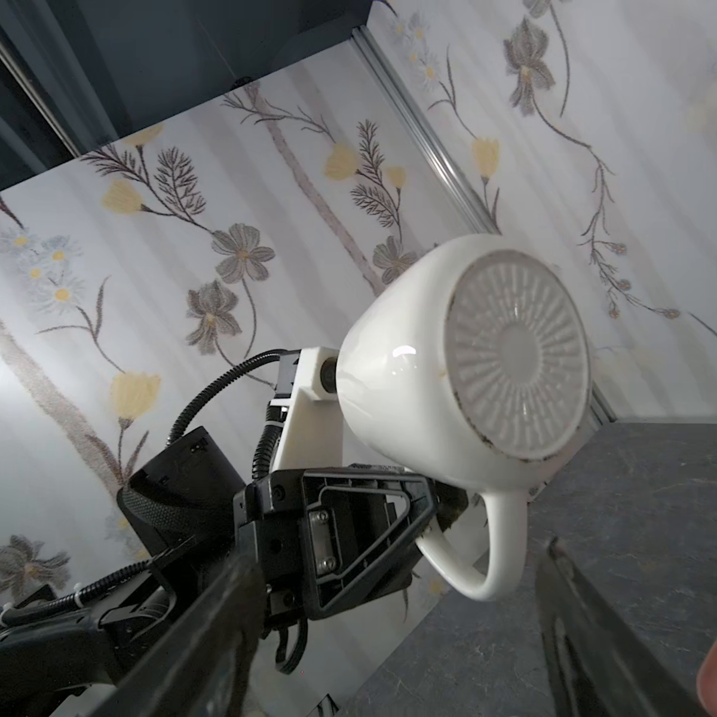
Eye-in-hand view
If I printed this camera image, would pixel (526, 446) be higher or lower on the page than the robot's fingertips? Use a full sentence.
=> In the camera image, pixel (526, 446) appears higher than the robot's fingertips.
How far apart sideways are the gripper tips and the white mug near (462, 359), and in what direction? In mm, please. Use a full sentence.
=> The off-center distance of the white mug near (462, 359) from the gripper centerline is 23 mm right.
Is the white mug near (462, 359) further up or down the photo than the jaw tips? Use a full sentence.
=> The white mug near (462, 359) is further up in the photo.
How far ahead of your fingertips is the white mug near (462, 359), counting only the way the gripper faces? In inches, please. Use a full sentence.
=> Only counting the approach direction, the white mug near (462, 359) is forward of the fingertip plane by 2.2 in.
